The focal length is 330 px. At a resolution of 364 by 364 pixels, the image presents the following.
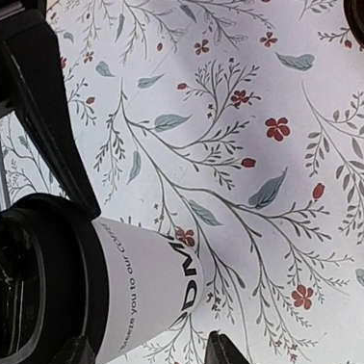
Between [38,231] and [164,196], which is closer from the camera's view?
[38,231]

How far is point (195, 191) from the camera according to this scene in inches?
8.89

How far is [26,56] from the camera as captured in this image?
0.347 ft

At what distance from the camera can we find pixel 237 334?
7.56 inches

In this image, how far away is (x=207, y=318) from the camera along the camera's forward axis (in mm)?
204

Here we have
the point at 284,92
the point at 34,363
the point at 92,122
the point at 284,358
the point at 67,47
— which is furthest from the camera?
the point at 67,47

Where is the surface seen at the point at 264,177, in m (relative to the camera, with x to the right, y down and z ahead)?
(0.052, -0.003, 0.203)

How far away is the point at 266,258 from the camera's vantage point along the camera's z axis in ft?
0.63

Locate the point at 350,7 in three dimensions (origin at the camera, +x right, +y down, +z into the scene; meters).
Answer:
(0.109, -0.109, 0.170)

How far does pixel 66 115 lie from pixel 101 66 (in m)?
0.20

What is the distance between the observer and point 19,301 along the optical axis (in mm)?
112

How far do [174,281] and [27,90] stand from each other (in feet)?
0.39

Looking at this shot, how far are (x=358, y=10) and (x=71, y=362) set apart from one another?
0.758 ft

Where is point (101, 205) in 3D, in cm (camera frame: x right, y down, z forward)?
(-6.7, 2.0, 26.6)

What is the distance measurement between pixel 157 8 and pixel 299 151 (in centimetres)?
18.9

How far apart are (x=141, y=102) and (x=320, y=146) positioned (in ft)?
0.48

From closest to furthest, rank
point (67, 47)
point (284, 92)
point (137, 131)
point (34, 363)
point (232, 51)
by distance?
point (34, 363) < point (284, 92) < point (232, 51) < point (137, 131) < point (67, 47)

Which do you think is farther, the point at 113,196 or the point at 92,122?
the point at 92,122

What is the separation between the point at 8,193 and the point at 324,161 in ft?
1.07

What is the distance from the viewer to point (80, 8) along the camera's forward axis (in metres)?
0.34

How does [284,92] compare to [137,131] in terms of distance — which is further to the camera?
[137,131]

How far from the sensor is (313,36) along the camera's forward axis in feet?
0.66

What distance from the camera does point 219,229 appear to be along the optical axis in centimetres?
21.2
